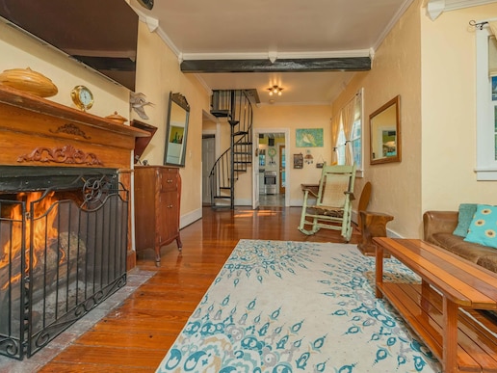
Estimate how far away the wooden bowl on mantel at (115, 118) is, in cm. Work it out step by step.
Edges: (105, 117), (127, 121)
Actual size ≈ 16.3 cm
Apparent size = √((127 − 105)² + (121 − 117)²) = 22 px
Focal length ≈ 230 px
Depth = focal length × actual size / apparent size = 230 × 16.3 / 22 = 170.4 cm
